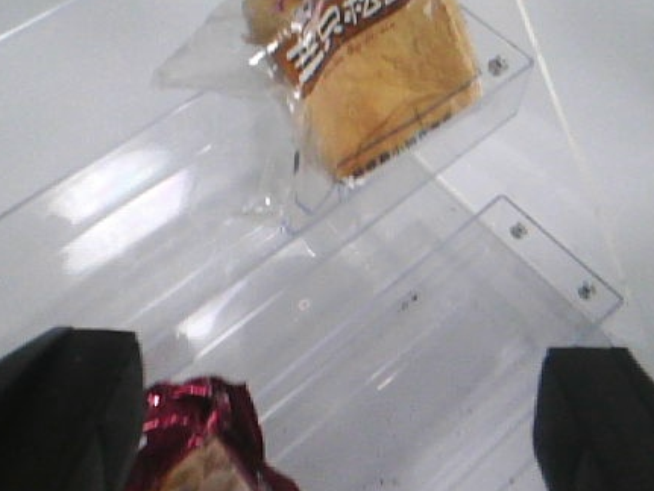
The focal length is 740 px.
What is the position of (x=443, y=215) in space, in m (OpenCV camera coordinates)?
(0.066, -0.017, 0.417)

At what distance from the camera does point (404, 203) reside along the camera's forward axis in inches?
16.61

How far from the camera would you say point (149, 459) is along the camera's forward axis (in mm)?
232

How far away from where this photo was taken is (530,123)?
1.463 ft

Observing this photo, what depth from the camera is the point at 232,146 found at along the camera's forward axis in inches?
17.63

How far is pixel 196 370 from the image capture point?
377 mm

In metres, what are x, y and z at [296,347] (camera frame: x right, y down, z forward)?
(-0.015, 0.052, 0.381)

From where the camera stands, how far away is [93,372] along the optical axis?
0.100 metres

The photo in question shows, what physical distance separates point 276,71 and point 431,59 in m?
0.068

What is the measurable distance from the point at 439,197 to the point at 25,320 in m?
0.232

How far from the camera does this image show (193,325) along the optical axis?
0.390 metres

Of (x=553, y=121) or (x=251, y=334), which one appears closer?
(x=251, y=334)

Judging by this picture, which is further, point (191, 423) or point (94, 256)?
point (94, 256)

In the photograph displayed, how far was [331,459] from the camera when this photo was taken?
35.2cm

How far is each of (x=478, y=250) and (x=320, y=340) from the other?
0.327 ft

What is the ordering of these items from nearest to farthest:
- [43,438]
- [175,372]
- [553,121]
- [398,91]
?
[43,438]
[398,91]
[175,372]
[553,121]

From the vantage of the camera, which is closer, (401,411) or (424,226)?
(401,411)

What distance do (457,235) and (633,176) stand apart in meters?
0.110

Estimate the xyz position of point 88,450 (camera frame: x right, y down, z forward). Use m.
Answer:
(-0.027, 0.023, 0.087)

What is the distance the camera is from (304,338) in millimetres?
383

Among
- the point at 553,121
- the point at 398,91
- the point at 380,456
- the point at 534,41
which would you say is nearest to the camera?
the point at 398,91

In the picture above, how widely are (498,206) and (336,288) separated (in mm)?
104

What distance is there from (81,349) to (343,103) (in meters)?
0.183
